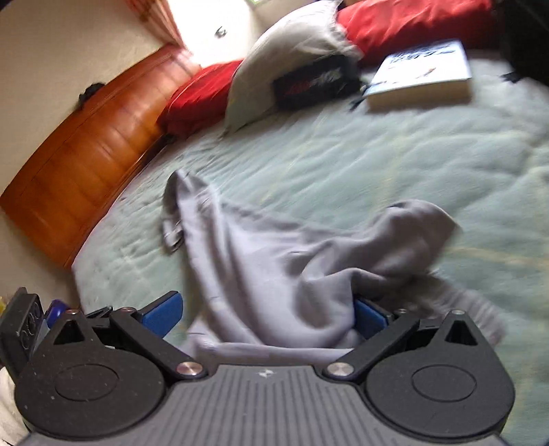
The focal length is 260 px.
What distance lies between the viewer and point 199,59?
1.43 m

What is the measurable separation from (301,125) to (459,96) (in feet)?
1.01

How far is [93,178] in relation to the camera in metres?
1.06

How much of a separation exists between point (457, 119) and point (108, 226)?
3.019ft

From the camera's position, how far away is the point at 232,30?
1.68 meters

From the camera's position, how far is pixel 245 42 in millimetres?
1813

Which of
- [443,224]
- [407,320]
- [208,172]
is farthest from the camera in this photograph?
[208,172]

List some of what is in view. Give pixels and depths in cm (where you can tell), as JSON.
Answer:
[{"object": "wooden board", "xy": [79, 161], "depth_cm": 99.5}, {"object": "garment", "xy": [275, 268]}]

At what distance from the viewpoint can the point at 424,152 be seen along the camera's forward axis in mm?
236

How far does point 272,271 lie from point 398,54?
60.0 centimetres

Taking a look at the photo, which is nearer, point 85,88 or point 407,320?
point 407,320

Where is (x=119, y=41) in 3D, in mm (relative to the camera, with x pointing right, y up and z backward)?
(-933, 1228, -1049)

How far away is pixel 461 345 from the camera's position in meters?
0.05

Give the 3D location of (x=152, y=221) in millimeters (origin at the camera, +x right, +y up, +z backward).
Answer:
(-247, 30, -514)

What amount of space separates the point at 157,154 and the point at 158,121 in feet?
0.60

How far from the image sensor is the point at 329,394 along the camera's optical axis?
0.158 ft

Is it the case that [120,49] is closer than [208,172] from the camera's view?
No

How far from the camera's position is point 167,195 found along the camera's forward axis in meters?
0.47
